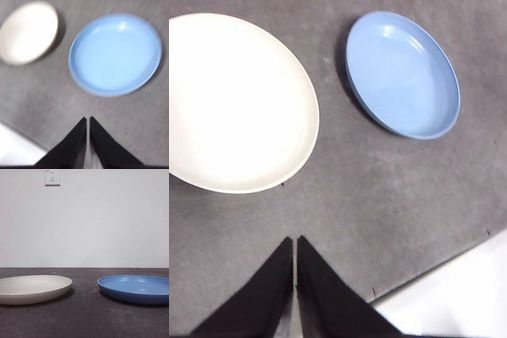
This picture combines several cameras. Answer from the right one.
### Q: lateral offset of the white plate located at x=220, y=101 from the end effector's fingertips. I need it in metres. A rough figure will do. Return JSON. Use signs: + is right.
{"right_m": -0.08}

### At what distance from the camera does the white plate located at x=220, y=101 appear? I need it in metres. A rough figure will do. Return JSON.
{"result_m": 0.35}

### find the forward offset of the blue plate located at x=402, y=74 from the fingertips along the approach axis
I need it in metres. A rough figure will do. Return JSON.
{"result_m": 0.40}

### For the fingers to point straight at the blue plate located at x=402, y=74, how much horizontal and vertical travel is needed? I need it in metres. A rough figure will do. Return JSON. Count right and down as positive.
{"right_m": 0.16, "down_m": -0.04}

